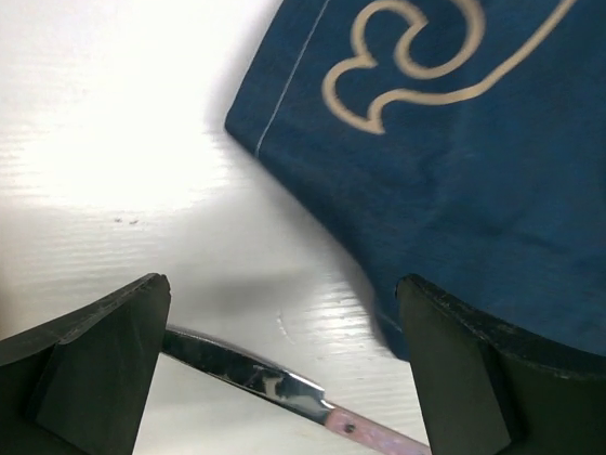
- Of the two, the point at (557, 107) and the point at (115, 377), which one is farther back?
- The point at (557, 107)
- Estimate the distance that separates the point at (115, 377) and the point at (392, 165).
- Roughly 6.3 inches
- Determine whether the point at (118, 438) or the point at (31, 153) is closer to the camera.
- The point at (118, 438)
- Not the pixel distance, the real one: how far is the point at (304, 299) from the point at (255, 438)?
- Roughly 3.0 inches
